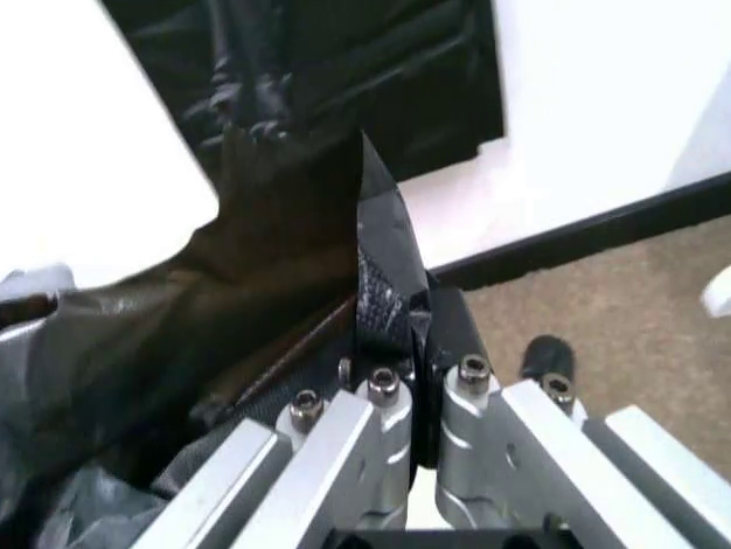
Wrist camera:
| point-to-point distance the surface at (108, 272)–the surface at (463, 268) | 21 inches. |
| additional distance the surface at (108, 272) beyond the surface at (543, 130) | 5 inches. |
| the surface at (463, 268) observed depth | 22 inches. |
